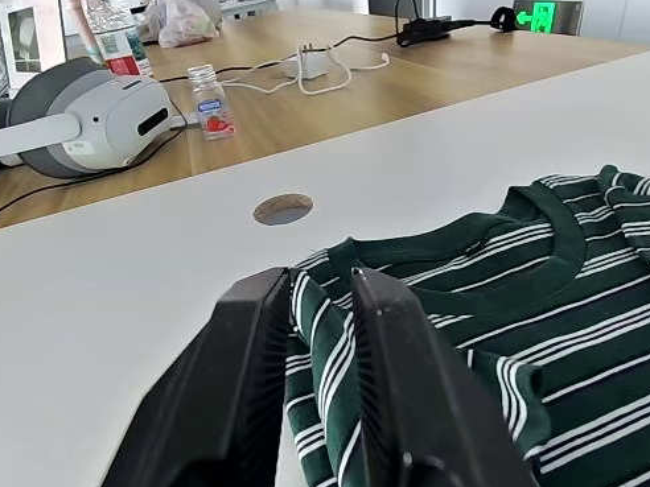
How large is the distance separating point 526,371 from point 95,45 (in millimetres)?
745

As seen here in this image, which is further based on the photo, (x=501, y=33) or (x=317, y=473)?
(x=501, y=33)

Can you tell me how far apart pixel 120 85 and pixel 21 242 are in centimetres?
20.9

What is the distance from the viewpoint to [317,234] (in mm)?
296

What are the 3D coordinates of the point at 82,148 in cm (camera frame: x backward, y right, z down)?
(-42.5, -25.1, -9.8)

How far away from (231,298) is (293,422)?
114 mm

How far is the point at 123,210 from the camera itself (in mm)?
379

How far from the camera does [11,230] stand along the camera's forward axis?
1.255ft

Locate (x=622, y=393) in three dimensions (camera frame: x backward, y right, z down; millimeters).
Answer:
(-152, 117, 59)

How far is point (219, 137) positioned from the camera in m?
0.519

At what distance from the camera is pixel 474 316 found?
0.203m

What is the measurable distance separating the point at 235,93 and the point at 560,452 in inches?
26.88

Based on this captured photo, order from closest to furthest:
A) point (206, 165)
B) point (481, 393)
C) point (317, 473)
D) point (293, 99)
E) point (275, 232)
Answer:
point (481, 393), point (317, 473), point (275, 232), point (206, 165), point (293, 99)

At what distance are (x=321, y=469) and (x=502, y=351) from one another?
0.314 feet

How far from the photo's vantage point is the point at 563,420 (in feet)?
0.483

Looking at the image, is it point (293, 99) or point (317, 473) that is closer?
point (317, 473)

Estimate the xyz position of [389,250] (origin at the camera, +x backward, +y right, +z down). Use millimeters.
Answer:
(-258, 42, 4)

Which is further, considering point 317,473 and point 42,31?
point 42,31

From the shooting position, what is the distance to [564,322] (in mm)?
189

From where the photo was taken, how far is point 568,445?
0.456ft

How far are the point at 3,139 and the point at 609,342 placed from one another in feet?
1.725

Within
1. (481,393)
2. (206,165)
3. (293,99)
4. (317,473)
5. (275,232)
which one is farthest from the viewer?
(293,99)

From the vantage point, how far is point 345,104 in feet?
1.844
